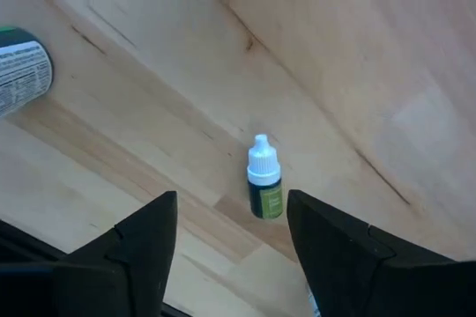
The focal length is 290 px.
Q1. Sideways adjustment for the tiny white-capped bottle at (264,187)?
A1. Right: 18 millimetres.

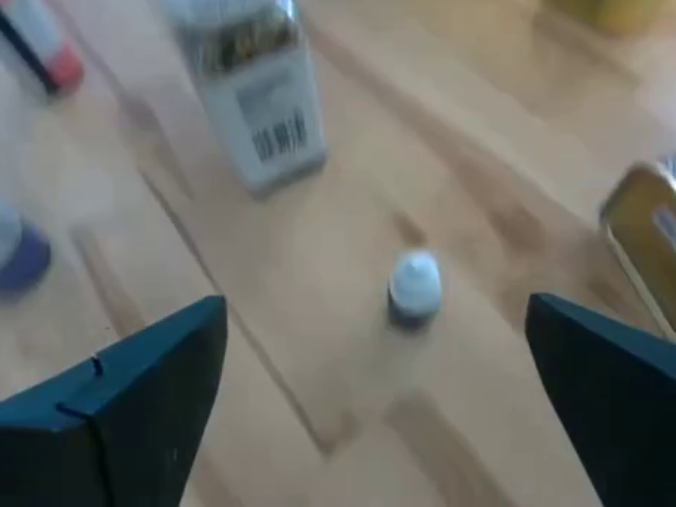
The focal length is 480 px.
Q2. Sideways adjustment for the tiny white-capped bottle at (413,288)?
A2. Right: 14 millimetres.

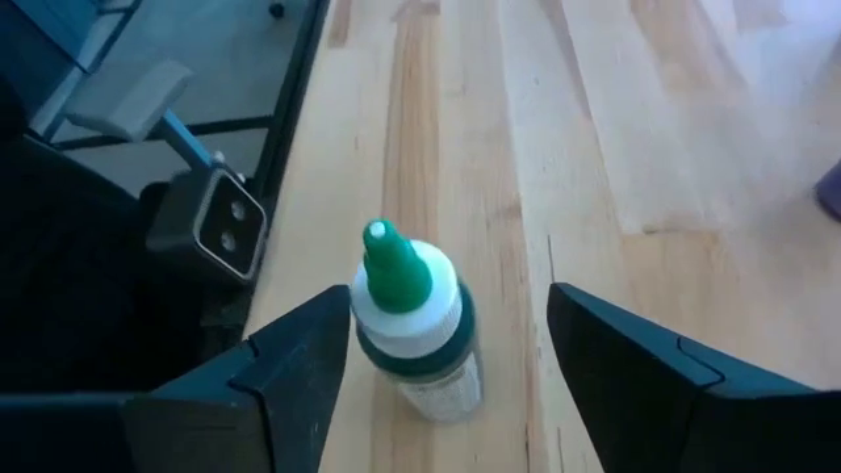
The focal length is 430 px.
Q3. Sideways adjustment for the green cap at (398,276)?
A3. Left: 15 millimetres.

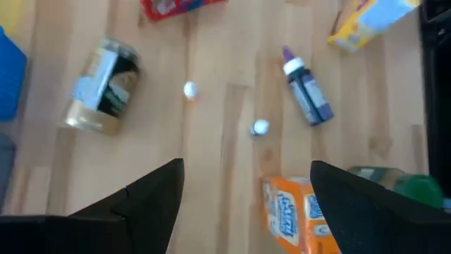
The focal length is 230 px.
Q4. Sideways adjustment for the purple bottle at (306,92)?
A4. Right: 95 millimetres.

